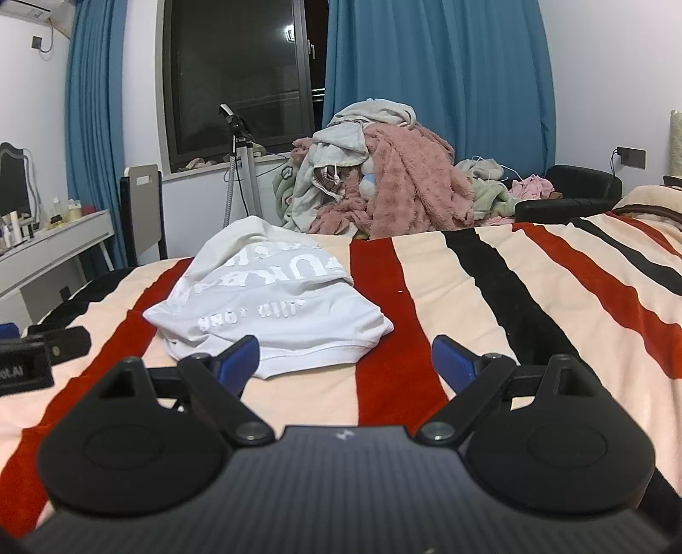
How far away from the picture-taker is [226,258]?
1.604 feet

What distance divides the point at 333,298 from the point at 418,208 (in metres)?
0.766

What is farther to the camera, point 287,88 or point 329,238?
point 287,88

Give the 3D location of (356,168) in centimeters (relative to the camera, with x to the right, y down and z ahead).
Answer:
(4.1, -36.5, 117.3)

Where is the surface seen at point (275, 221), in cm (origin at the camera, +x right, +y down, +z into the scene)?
(-36.8, -22.0, 161.1)

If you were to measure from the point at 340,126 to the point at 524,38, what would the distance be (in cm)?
136.7

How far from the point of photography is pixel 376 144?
108.8cm

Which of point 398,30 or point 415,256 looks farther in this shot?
point 398,30

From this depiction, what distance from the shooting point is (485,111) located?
150.3 cm

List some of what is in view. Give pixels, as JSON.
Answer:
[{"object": "black armchair", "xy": [571, 192]}]

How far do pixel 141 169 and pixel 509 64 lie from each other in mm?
1959

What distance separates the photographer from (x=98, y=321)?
42.1cm

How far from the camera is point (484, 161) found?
1.452 meters

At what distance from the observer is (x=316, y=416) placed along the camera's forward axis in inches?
10.10

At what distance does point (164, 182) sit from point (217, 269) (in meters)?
1.483

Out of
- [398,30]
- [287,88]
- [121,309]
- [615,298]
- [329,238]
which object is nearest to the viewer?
[615,298]

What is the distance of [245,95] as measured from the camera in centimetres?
156.3

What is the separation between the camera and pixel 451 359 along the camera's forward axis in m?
0.110
